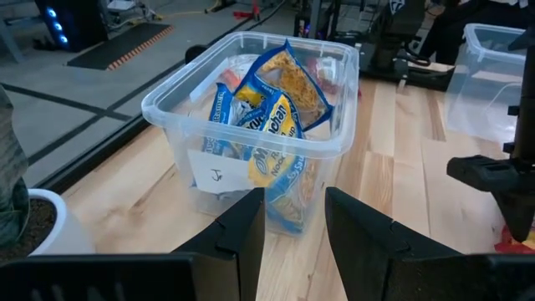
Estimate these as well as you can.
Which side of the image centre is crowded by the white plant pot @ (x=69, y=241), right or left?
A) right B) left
B

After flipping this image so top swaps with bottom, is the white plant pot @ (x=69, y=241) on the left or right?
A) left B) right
A

